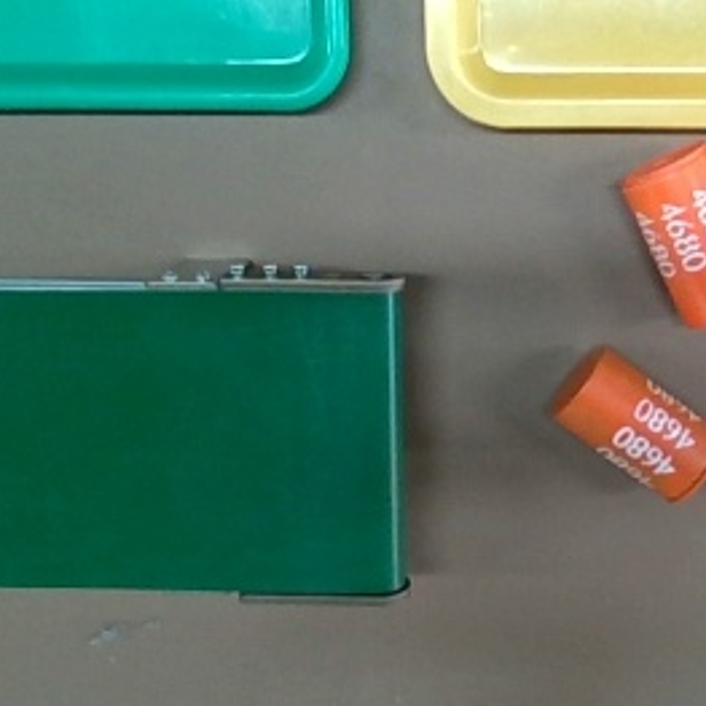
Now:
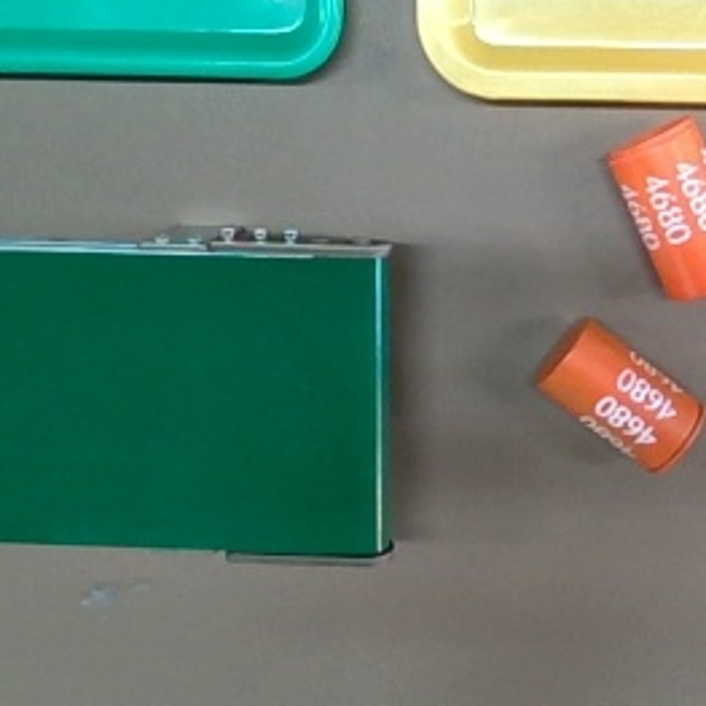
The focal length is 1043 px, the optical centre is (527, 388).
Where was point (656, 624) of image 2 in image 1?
[675, 653]
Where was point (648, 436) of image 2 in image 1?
[667, 466]
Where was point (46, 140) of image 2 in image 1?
[48, 176]
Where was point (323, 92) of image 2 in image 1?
[330, 123]
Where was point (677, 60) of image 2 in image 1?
[691, 85]
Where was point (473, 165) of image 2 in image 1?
[484, 194]
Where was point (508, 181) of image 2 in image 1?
[520, 209]
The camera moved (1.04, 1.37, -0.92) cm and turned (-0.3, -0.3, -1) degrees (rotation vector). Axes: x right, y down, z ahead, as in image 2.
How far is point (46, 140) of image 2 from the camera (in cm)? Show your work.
Same point in image 1: (48, 176)
Lens distortion: small
Corrected for the turn = (48, 176) rotated by (0.3, 0.3, 1) degrees = (58, 163)
Shift in y = 163 - 140 = 23 px
Pixels from centre = 163 - 388 = -225 px
Depth = (focal length · move down - pixels from centre · move ahead) / shift = (1043 · 1.37 - (-225) · (-0.92)) / 23 = (1428.91 - 207) / 23 = 1221.91 / 23 = 53.1 cm
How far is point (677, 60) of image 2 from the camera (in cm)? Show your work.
Same point in image 1: (691, 85)
Lens distortion: small
Corrected for the turn = (691, 85) rotated by (0.3, 0.3, 1) degrees = (702, 82)
Shift in x = 702 - 677 = 25 px
Pixels from centre = 702 - 527 = 175 px
Depth = (focal length · move right - pixels from centre · move ahead) / shift = (1043 · 1.04 - 175 · (-0.92)) / 25 = (1084.72 - (-161)) / 25 = 1245.72 / 25 = 49.8 cm
